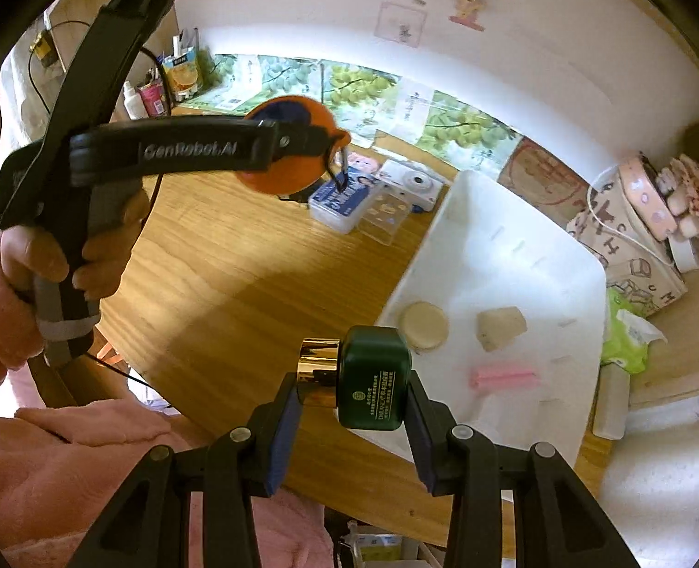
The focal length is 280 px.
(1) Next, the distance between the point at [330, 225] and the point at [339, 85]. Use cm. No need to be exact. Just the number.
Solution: 31
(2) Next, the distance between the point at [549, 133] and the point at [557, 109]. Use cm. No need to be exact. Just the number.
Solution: 5
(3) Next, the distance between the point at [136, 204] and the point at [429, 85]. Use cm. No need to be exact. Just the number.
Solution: 44
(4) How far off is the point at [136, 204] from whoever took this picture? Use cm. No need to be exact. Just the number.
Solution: 11
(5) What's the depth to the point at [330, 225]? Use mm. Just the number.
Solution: 348
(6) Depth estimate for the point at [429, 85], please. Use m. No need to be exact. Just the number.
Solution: 0.36
